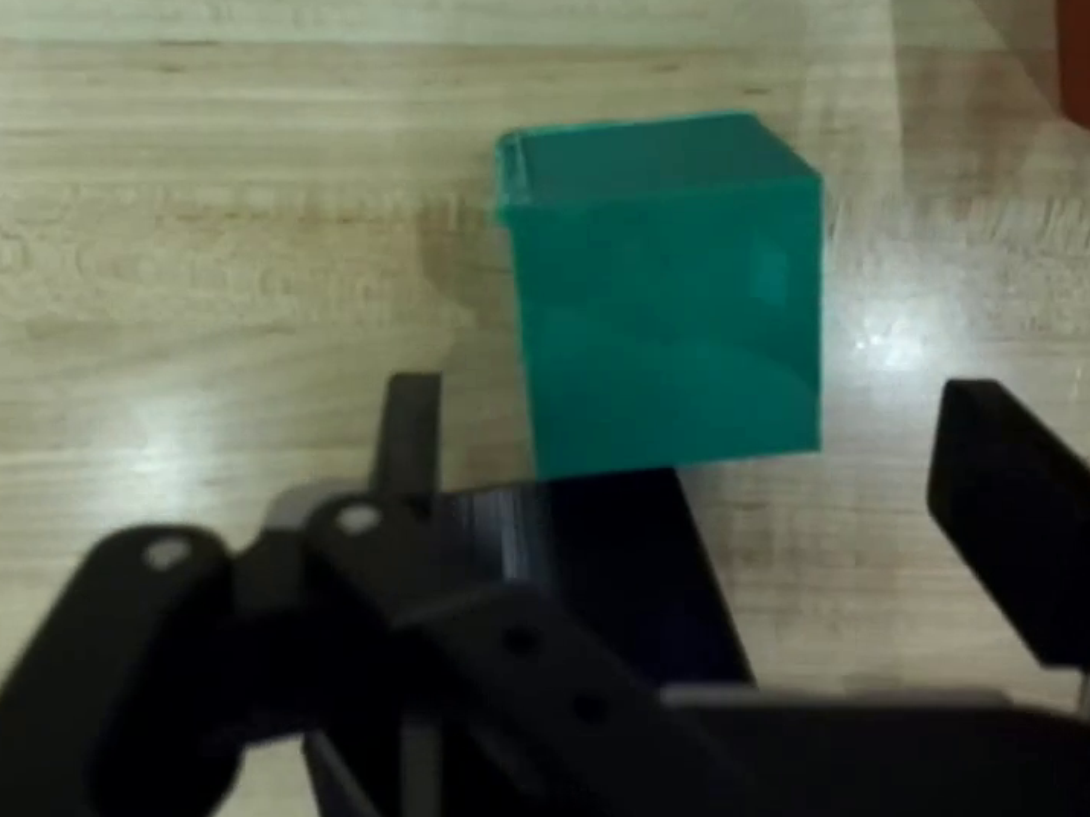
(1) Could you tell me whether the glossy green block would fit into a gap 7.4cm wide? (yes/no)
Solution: yes
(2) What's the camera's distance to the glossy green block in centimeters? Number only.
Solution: 15.6
